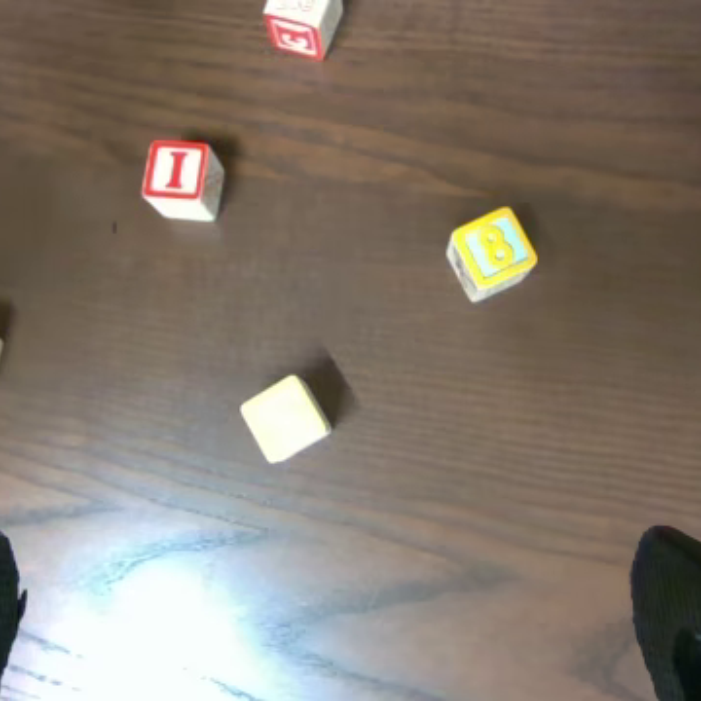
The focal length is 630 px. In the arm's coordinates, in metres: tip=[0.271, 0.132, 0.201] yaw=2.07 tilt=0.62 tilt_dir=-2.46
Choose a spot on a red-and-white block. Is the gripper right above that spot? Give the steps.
Red-and-white block: pixel (185, 176)
Where the gripper would land: (373, 499)
Offset right in the image: about -0.088 m
Offset up in the image: about 0.154 m
Image right, in the arm's axes = (cos(yaw), sin(yaw)) = (cos(2.07), sin(2.07)) = (-0.479, 0.878)
Image up, in the arm's axes = (-sin(yaw), cos(yaw)) = (-0.878, -0.479)
Move = offset right * image right + offset up * image up = -0.088 * (-0.479, 0.878) + 0.154 * (-0.878, -0.479) = (-0.093, -0.151) m
New position = tip + move = (0.271, 0.132) + (-0.093, -0.151) = (0.178, -0.019) m
Length of the move = sqrt((-0.093)^2 + (-0.151)^2) = 0.177 m
Lined up (within 0.02 m)? 0.177 >= 0.02, so no
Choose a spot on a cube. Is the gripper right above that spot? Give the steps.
Cube: pixel (285, 417)
Where the gripper would land: (373, 499)
Offset right in the image: about -0.038 m
Offset up in the image: about 0.037 m
Image right, in the arm's axes = (cos(yaw), sin(yaw)) = (cos(2.07), sin(2.07)) = (-0.479, 0.878)
Image up, in the arm's axes = (-sin(yaw), cos(yaw)) = (-0.878, -0.479)
Move = offset right * image right + offset up * image up = -0.038 * (-0.479, 0.878) + 0.037 * (-0.878, -0.479) = (-0.014, -0.051) m
New position = tip + move = (0.271, 0.132) + (-0.014, -0.051) = (0.257, 0.081) m
Length of the move = sqrt((-0.014)^2 + (-0.051)^2) = 0.053 m
Lined up (within 0.02 m)? 0.053 >= 0.02, so no
